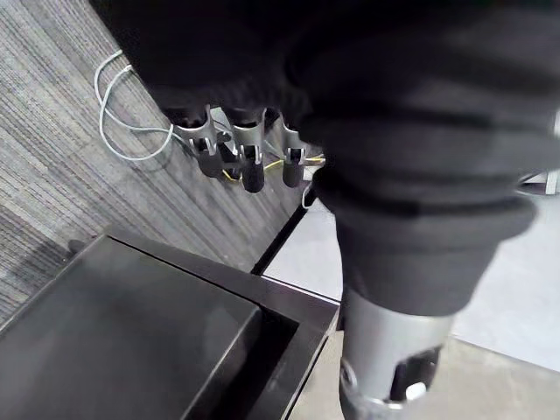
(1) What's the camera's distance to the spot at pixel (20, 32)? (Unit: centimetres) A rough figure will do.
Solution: 44 centimetres
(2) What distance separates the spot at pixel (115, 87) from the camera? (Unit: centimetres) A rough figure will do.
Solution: 55 centimetres
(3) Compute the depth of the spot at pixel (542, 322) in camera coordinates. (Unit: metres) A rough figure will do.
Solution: 0.46 metres
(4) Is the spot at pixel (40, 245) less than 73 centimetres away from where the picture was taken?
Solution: yes
